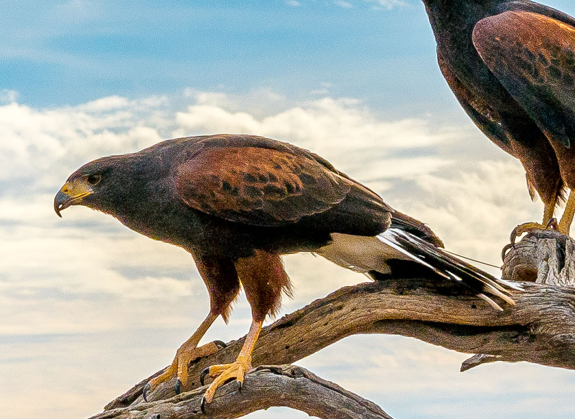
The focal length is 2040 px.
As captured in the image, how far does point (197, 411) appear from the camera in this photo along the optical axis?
364 inches

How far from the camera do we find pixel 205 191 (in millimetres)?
8876

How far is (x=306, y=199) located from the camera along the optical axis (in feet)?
29.6

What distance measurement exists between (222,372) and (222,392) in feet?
0.64

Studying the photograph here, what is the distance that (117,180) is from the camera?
30.4 feet

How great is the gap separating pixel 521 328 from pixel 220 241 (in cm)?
182

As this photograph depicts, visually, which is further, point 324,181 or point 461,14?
point 461,14

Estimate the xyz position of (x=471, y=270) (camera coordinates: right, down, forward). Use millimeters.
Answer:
(865, 285, 9619)

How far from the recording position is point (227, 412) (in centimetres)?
935

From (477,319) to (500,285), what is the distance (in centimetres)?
20

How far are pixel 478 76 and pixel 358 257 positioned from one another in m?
1.78

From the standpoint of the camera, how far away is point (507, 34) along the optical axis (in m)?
10.7

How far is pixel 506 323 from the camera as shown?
9962 millimetres

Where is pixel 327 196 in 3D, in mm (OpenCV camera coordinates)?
(178, -56, 9103)

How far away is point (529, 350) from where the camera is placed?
399 inches

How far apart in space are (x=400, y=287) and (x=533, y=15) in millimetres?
1996

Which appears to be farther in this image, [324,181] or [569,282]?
[569,282]

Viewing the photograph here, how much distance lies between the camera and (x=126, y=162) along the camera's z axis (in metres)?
9.33

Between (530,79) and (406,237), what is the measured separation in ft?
5.22

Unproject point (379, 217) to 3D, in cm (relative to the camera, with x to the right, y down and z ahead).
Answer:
(41, 4, 923)
